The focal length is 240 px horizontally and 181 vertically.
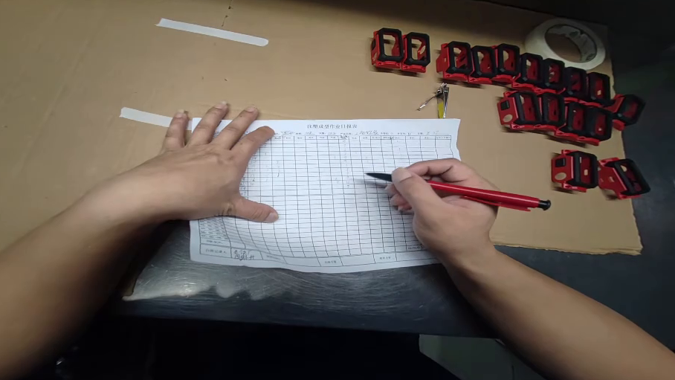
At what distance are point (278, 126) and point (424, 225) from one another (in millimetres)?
187

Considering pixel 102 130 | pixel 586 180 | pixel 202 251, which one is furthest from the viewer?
pixel 586 180

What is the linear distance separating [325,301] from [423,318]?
0.104m

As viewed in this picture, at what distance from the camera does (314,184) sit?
248 millimetres

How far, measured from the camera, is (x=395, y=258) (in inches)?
10.58

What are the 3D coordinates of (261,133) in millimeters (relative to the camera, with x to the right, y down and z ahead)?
(-75, -73, 217)

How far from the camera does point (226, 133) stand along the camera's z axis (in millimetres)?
203

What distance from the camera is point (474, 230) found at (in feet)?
0.670

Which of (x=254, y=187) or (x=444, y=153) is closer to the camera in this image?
(x=254, y=187)

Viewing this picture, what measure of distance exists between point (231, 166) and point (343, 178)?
4.69 inches

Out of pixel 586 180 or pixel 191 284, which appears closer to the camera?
pixel 191 284

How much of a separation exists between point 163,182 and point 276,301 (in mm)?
182

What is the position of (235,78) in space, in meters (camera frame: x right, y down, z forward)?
(-0.115, -0.168, 0.237)

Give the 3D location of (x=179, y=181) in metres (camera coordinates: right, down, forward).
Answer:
(-0.109, -0.007, 0.147)

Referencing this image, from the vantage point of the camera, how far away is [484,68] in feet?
1.033

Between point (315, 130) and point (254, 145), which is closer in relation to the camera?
point (254, 145)

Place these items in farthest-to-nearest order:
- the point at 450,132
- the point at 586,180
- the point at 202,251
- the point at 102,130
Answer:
the point at 586,180, the point at 450,132, the point at 102,130, the point at 202,251

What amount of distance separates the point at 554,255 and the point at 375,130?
0.283 meters

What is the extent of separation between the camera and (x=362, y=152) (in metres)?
0.269

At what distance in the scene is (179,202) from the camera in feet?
0.477

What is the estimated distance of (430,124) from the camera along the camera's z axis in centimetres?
28.8

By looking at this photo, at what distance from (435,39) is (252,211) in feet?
1.226

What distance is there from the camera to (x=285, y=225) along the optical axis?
0.780ft
